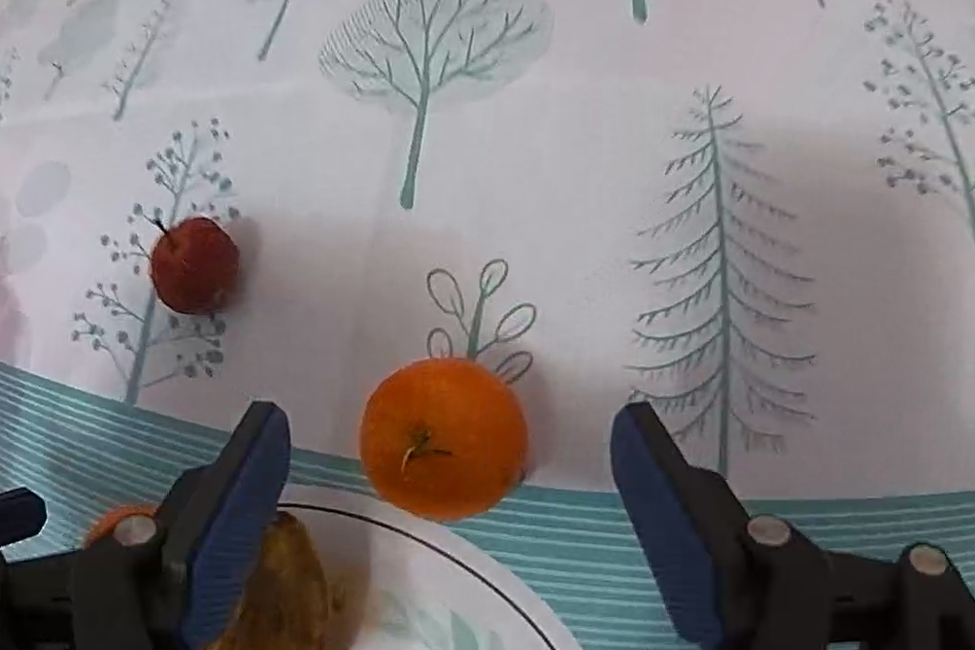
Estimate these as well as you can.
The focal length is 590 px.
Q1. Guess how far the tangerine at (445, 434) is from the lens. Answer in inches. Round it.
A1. 5

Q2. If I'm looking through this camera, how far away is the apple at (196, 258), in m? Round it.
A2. 0.19

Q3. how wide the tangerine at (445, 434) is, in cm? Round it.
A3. 4

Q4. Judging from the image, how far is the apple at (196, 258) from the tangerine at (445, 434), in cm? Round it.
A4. 11

